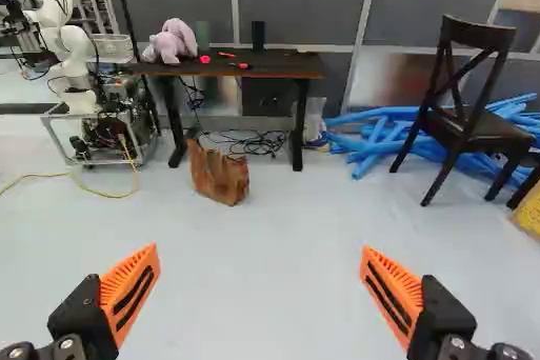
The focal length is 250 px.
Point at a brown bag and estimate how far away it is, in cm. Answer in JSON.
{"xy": [219, 174], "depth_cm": 138.8}
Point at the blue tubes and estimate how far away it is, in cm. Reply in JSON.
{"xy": [373, 138], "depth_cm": 177.8}
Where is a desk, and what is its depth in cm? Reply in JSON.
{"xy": [283, 67], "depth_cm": 137.7}
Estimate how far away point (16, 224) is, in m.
1.357
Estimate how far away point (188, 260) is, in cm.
118.5
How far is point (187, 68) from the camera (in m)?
1.348
